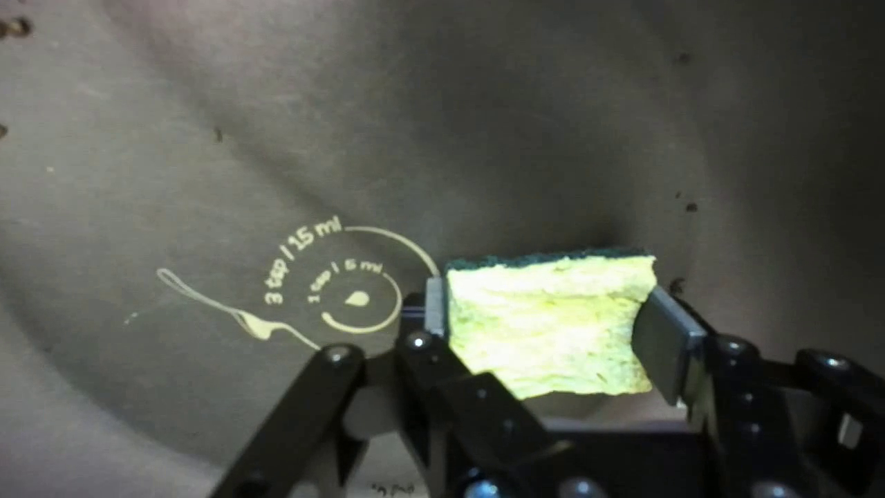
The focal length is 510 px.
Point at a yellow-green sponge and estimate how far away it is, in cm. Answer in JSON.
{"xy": [545, 321], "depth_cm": 15.5}
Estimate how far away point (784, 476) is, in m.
0.075
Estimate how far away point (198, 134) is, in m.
0.137
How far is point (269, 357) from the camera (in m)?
0.184
